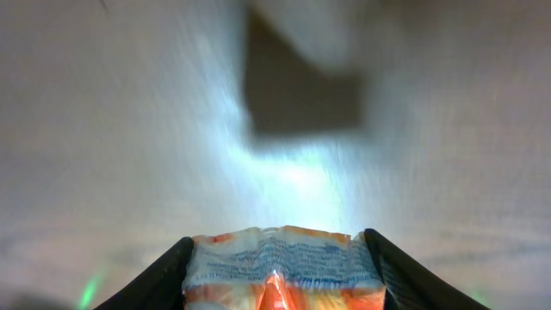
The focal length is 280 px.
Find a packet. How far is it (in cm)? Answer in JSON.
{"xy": [289, 267], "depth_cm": 7.0}
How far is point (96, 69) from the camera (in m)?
0.118
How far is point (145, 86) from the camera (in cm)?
12.2
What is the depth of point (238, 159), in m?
0.145
